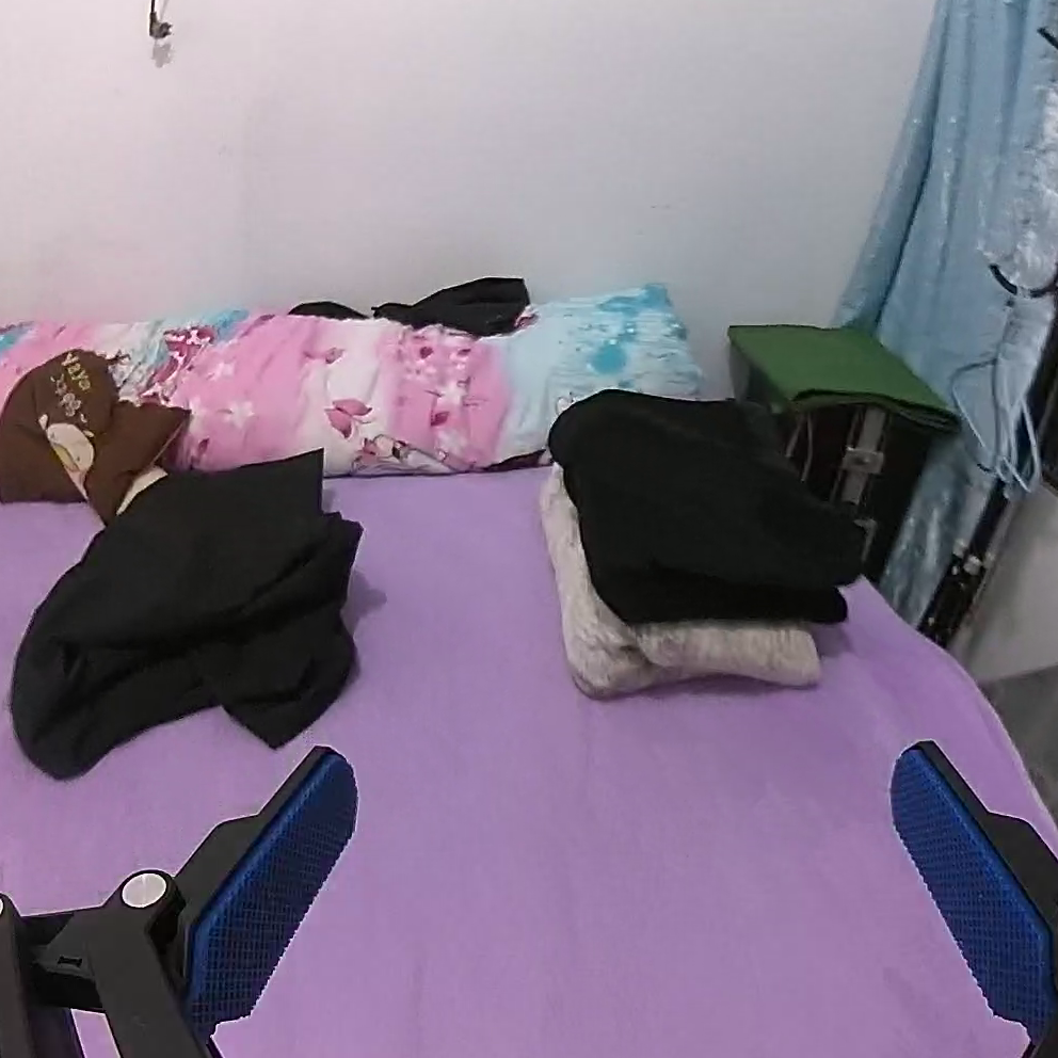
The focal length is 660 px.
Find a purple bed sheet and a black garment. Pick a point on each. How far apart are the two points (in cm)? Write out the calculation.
Purple bed sheet: pixel (647, 935), depth: about 43.2 cm
Black garment: pixel (701, 522), depth: about 61.5 cm
Gap across the image: about 31.8 cm
Depth gap = 61.5 - 43.2 = 18.3 cm
Straight-line distance = sqrt(gap across the image^2 + depth gap^2) = sqrt(31.8^2 + 18.3^2) = 36.7 cm
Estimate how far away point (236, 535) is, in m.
0.630
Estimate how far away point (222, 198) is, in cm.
104.2
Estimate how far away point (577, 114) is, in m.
1.125
